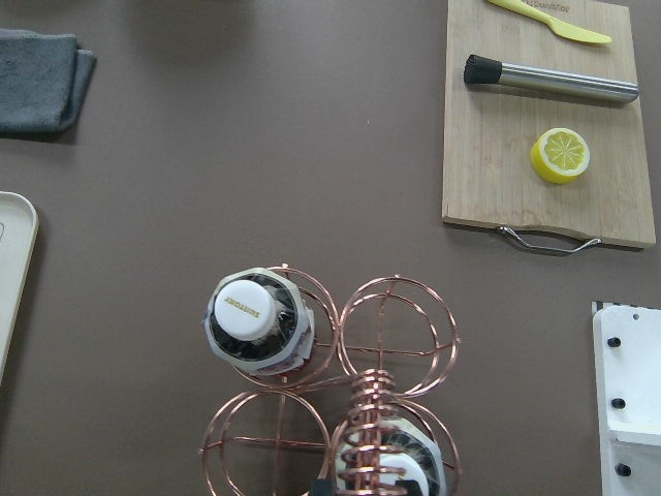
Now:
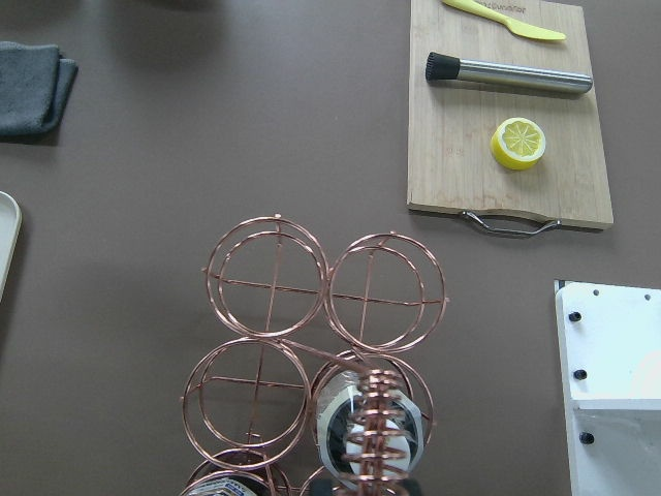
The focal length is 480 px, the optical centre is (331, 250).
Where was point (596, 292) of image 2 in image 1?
[636, 317]
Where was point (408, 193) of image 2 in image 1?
[443, 206]
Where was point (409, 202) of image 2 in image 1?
[444, 215]
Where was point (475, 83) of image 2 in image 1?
[516, 88]
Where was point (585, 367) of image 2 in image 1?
[623, 395]
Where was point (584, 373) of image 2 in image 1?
[622, 402]
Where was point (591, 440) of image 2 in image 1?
[627, 473]
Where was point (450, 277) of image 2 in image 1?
[485, 296]
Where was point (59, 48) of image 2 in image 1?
[77, 37]
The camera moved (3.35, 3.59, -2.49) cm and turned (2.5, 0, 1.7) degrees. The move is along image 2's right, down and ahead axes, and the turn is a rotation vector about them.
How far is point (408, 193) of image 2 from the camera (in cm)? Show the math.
Match in image 1: (443, 206)
Lens distortion: small
Corrected for the turn = (443, 206) rotated by (-2.5, 0, -1.7) degrees = (442, 224)
Shift in x = 442 - 408 = 34 px
Pixels from centre = 442 - 331 = 111 px
Depth = (focal length * move right - pixels from centre * move ahead) / shift = (480 * 3.35 - 111 * (-2.49)) / 34 = (1608 - (-276.39)) / 34 = 1884.39 / 34 = 55.4 cm
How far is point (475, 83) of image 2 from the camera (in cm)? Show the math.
Match in image 1: (516, 88)
Lens distortion: small
Corrected for the turn = (516, 88) rotated by (-2.5, 0, -1.7) degrees = (509, 106)
Shift in x = 509 - 475 = 34 px
Pixels from centre = 509 - 331 = 178 px
Depth = (focal length * move right - pixels from centre * move ahead) / shift = (480 * 3.35 - 178 * (-2.49)) / 34 = (1608 - (-443.22)) / 34 = 2051.22 / 34 = 60.3 cm
